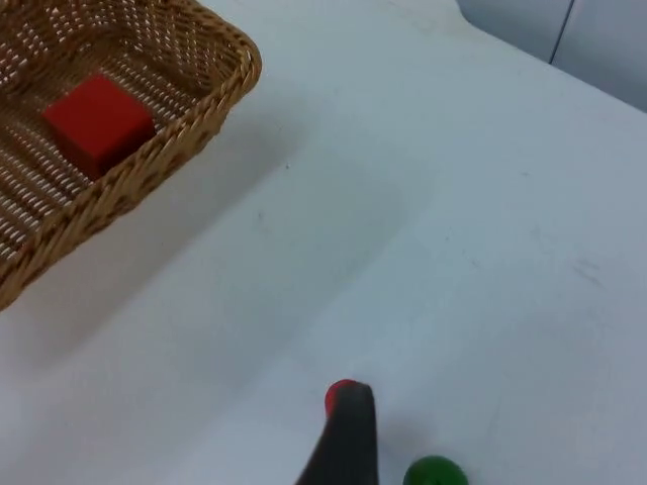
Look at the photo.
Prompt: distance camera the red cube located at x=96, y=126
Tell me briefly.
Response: Somewhere near 46.6 cm.

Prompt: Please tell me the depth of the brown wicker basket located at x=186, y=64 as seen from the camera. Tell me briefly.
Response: Maybe 55.4 cm.

